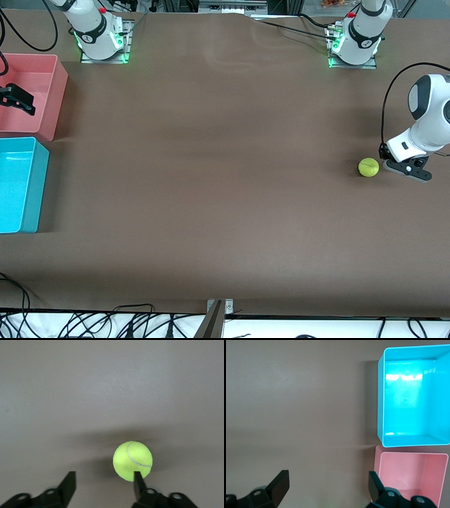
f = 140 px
1. Please estimate the fingertips' distance from the blue bin at pixel (413,441). No need to be exact. Spell it out.
Forty-four centimetres.
